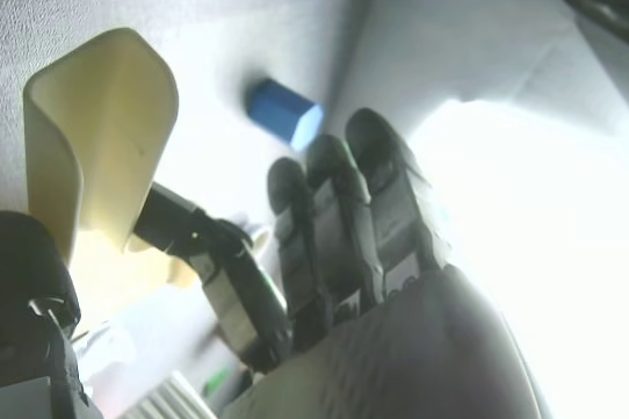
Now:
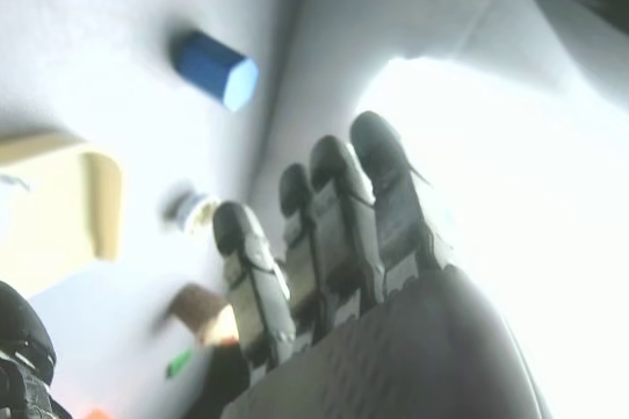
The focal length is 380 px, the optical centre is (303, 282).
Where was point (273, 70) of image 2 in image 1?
[326, 108]
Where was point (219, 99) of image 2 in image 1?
[286, 140]
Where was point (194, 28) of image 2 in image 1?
[266, 76]
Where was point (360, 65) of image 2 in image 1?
[413, 105]
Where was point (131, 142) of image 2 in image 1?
[202, 180]
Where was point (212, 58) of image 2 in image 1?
[280, 103]
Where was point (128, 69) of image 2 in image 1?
[207, 115]
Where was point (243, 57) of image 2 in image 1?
[310, 103]
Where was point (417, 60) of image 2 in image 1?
[472, 103]
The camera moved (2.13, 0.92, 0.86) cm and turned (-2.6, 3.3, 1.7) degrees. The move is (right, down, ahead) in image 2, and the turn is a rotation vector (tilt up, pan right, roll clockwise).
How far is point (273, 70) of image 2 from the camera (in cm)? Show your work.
Match in image 1: (326, 108)
Lens distortion: small
Corrected for the turn = (326, 108) rotated by (2.6, -3.3, -1.7) degrees = (299, 87)
Disparity in x = 299 − 273 = 26 px
Pixels from centre = 299 − 303 = -4 px
Depth = (focal length × move right − pixels from centre × move ahead) ÷ disparity = (380 × 2.13 − (-4) × 0.86) ÷ 26 = (809.4 − (-3.44)) ÷ 26 = 812.84 ÷ 26 = 31.3 cm
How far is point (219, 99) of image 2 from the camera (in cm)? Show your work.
Match in image 1: (286, 140)
Lens distortion: small
Corrected for the turn = (286, 140) rotated by (2.6, -3.3, -1.7) degrees = (259, 120)
Disparity in x = 259 − 219 = 40 px
Pixels from centre = 259 − 303 = -44 px
Depth = (focal length × move right − pixels from centre × move ahead) ÷ disparity = (380 × 2.13 − (-44) × 0.86) ÷ 40 = (809.4 − (-37.84)) ÷ 40 = 847.24 ÷ 40 = 21.2 cm
